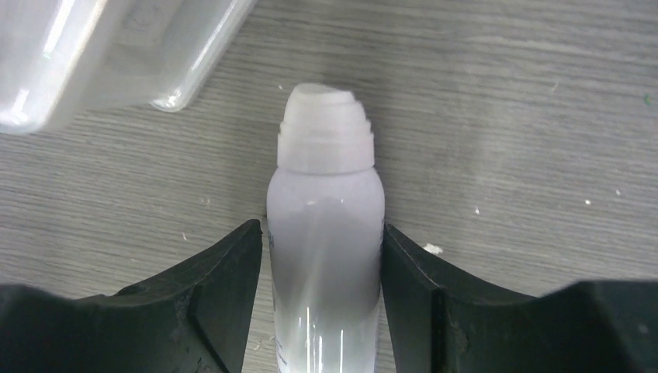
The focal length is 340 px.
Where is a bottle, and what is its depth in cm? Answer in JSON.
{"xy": [325, 192], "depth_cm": 11.7}
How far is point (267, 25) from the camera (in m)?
0.13
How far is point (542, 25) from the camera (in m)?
0.12
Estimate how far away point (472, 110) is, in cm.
13.3
